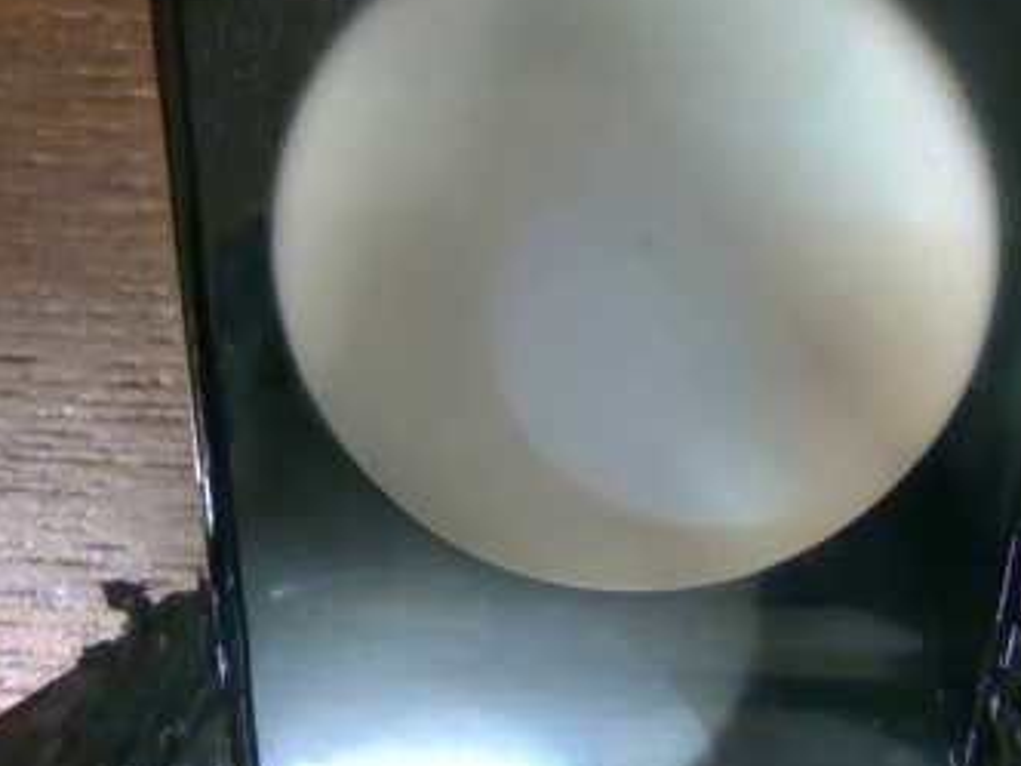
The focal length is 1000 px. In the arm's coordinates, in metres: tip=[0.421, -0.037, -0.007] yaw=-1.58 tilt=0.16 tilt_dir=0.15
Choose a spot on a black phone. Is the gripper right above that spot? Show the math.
Black phone: pixel (493, 712)
Spot straight below the gripper: (619, 661)
Offset right in the image ≈ -0.013 m
Offset up in the image ≈ -0.007 m
Image right, in the arm's axes = (cos(yaw), sin(yaw)) = (cos(-1.58), sin(-1.58)) = (-0.009, -1.000)
Image up, in the arm's axes = (-sin(yaw), cos(yaw)) = (1.000, -0.009)
Move = offset right × image right + offset up × image up = -0.013 × (-0.009, -1.000) + (-0.007) × (1.000, -0.009) = (-0.007, 0.013) m
Target = tip + move = (0.421, -0.037) + (-0.007, 0.013) = (0.414, -0.024) m
Length of the move = √((-0.007)² + 0.013²) = 0.015 m
Lined up (within 0.02 m)? 0.015 < 0.02, so yes
